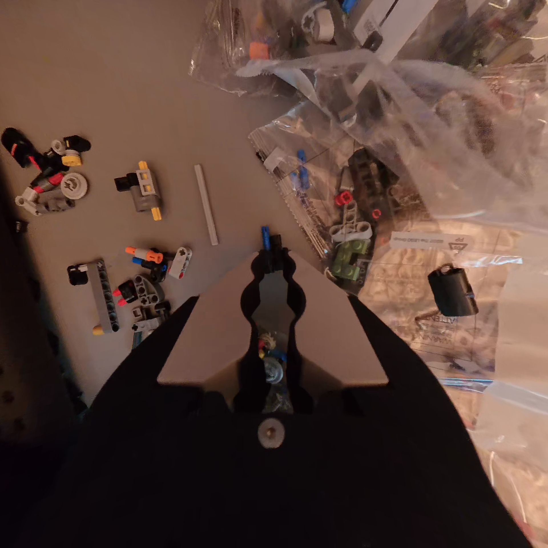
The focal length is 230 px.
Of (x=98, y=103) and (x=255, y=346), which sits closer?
(x=255, y=346)

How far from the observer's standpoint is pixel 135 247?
157mm

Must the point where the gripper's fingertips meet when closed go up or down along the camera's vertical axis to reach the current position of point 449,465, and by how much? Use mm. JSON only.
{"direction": "down", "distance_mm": 55}

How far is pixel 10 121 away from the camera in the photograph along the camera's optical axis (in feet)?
0.56

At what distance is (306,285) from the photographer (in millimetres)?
101

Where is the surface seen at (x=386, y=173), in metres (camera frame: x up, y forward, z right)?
(0.056, 0.128, 0.062)

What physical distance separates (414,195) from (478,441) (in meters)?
0.14

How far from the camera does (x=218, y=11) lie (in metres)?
0.15

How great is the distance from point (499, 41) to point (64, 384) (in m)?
0.36

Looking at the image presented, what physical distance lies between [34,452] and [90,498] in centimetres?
21.2

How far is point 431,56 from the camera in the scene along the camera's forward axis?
0.13 meters

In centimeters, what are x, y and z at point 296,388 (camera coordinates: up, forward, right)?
(-7.9, 15.8, 1.5)

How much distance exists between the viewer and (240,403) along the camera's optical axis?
157mm

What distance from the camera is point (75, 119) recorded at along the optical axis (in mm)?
165

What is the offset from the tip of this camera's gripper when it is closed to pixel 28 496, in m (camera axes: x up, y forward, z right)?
(-0.179, 0.017, -0.182)

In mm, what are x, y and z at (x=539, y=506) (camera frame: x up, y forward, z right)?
(-149, 147, 170)

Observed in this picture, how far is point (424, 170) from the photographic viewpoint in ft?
0.40

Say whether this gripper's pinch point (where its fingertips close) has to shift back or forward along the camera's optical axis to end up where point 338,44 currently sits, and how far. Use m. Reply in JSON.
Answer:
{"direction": "back", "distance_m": 0.029}

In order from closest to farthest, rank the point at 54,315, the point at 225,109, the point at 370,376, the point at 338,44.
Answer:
the point at 370,376
the point at 338,44
the point at 225,109
the point at 54,315

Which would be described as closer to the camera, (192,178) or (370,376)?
(370,376)

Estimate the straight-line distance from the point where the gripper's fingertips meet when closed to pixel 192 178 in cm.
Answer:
7.9

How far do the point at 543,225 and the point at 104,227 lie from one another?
0.854 ft

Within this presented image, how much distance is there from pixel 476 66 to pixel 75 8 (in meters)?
0.25

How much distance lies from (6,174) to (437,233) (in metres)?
0.30

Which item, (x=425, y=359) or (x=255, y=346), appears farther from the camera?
(x=425, y=359)

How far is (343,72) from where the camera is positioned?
12.0 cm

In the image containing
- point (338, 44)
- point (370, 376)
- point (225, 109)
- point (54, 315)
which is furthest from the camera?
point (54, 315)
